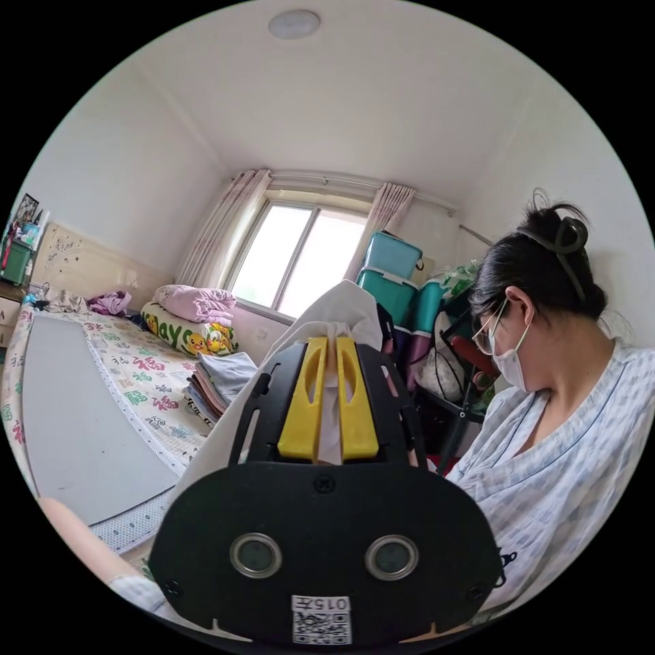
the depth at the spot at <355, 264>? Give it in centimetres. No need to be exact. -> 174 centimetres
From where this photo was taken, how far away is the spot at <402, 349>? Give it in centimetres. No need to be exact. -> 120 centimetres
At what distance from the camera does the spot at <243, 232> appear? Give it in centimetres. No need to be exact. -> 218 centimetres
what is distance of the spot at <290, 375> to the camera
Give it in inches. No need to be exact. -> 4 inches
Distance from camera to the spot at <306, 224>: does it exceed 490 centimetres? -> no
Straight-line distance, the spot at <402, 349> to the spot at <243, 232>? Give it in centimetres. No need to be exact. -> 240 centimetres
